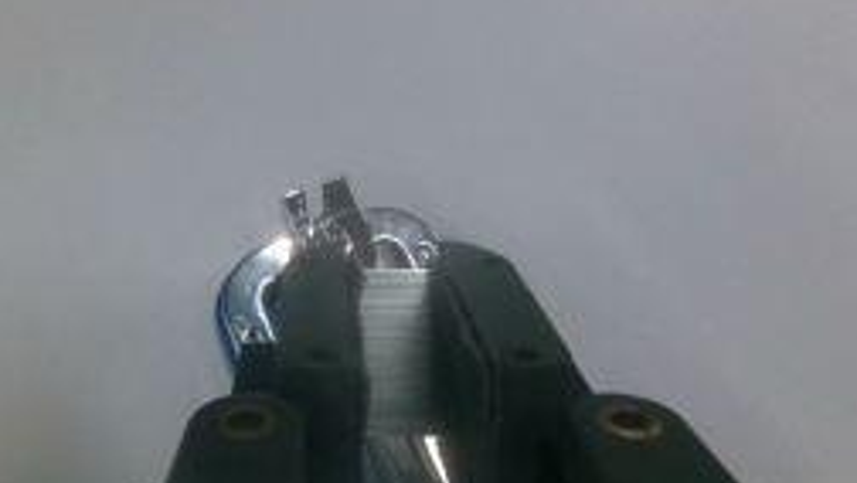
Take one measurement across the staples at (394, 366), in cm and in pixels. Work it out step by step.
Physical size ~ 2.2 cm
Opposite edges: (394, 270), (394, 433)
Apparent size = 433 - 270 = 163 px
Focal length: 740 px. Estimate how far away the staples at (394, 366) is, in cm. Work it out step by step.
Depth = focal length * physical size / apparent size = 740 * 2.2 / 163 = 10.0 cm
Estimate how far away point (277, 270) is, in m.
0.169
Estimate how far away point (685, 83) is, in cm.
21.0
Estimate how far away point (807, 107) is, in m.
0.204
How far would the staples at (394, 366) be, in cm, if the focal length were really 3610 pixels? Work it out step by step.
Depth = focal length * physical size / apparent size = 3610 * 2.2 / 163 = 48.7 cm
